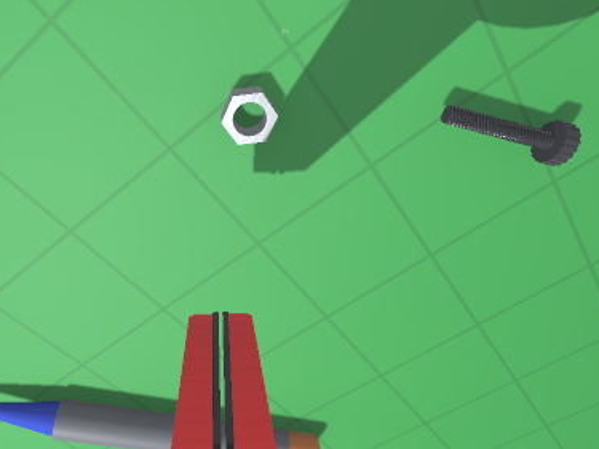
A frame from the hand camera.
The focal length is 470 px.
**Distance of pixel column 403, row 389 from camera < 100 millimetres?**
Nope.

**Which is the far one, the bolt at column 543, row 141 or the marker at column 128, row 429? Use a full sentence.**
Between the bolt at column 543, row 141 and the marker at column 128, row 429, the object deeper in the scene is the marker.

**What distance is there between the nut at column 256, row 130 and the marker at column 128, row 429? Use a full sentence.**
Between the nut at column 256, row 130 and the marker at column 128, row 429, the distance is 123 millimetres.

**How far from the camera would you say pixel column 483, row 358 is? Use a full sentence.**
The distance from the camera to pixel column 483, row 358 comes out to 198 millimetres.

